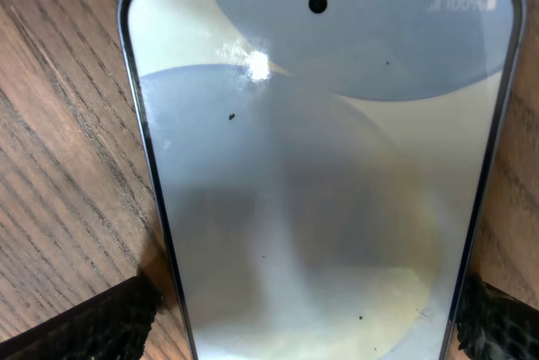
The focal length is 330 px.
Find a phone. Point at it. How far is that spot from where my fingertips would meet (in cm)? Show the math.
Where the fingertips would meet: at (307, 295), depth ≈ 9.5 cm
Phone: at (321, 104), depth ≈ 7.3 cm
Forward = object depth − fingertip depth = 7.3 − 9.5 = -2.2 cm
Right of the fingertips ≈ 0.4 cm
Down from the fingertips ≈ -5.1 cm
Straight-line distance = √(forward² + right² + down²) = √((-2.2)² + 0.4² + (-5.1)²) = 5.6 cm
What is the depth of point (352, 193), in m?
0.081
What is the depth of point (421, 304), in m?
0.095
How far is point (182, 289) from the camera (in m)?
0.095
